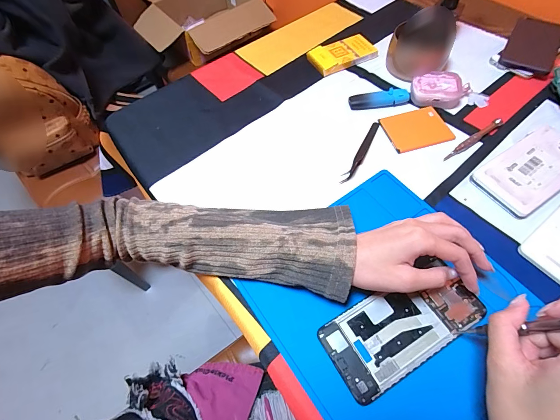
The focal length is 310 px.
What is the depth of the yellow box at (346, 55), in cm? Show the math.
Edge pixels: (312, 65), (371, 43)
Real size across the line of sight ≈ 10.2 cm
Size in the image = √((371 − 312)² + (65 − 43)²) = 63 px
Distance = focal length × real size ÷ size in the image = 310 × 10.2 ÷ 63 = 50.2 cm
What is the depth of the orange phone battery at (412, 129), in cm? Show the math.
Edge pixels: (378, 120), (455, 137)
Real size across the line of sight ≈ 10.6 cm
Size in the image = √((455 − 378)² + (137 − 120)²) = 79 px
Distance = focal length × real size ÷ size in the image = 310 × 10.6 ÷ 79 = 41.6 cm
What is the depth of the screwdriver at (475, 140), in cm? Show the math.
Edge pixels: (444, 160), (502, 119)
Real size across the line of sight ≈ 9.3 cm
Size in the image = √((502 − 444)² + (160 − 119)²) = 71 px
Distance = focal length × real size ÷ size in the image = 310 × 9.3 ÷ 71 = 40.6 cm
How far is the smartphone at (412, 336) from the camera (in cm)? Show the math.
Edge pixels: (339, 373), (461, 282)
Real size across the line of sight ≈ 14.3 cm
Size in the image = √((461 − 339)² + (373 − 282)²) = 152 px
Distance = focal length × real size ÷ size in the image = 310 × 14.3 ÷ 152 = 29.2 cm
